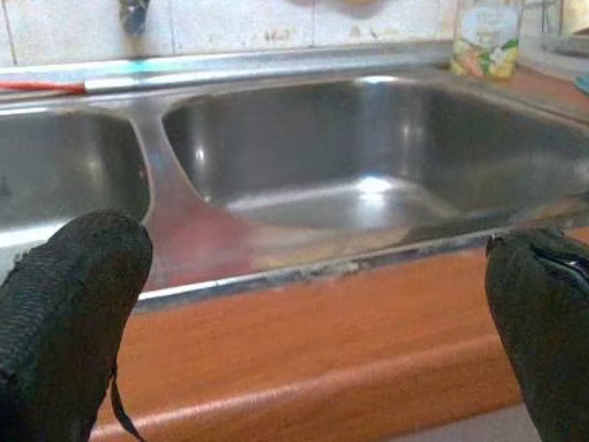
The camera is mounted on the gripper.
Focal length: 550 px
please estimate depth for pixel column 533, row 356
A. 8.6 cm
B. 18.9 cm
A
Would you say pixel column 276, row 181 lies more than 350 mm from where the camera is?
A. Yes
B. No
A
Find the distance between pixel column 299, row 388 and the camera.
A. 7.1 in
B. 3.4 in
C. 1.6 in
A
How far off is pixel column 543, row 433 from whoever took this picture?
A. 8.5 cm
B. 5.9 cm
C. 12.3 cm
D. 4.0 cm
A
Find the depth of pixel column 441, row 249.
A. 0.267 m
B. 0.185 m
A
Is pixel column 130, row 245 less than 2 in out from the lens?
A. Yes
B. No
B
